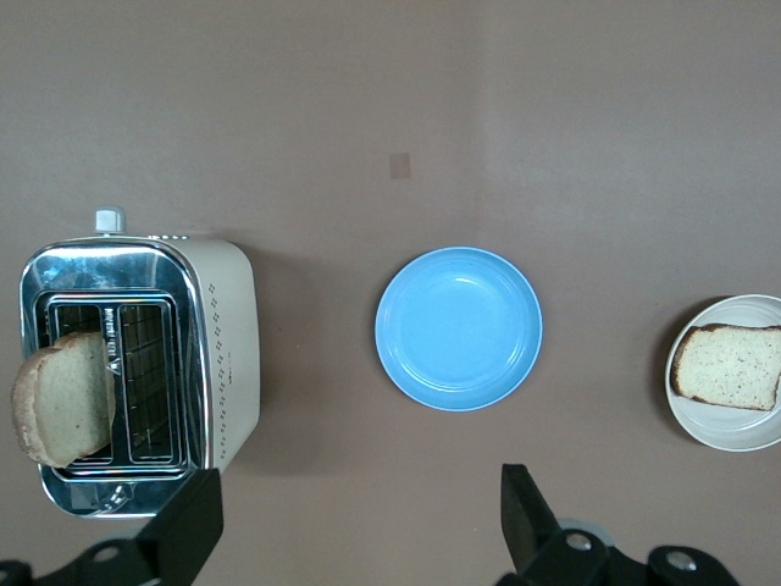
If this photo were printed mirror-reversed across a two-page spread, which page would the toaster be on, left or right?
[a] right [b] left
a
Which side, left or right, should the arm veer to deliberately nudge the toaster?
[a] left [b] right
a
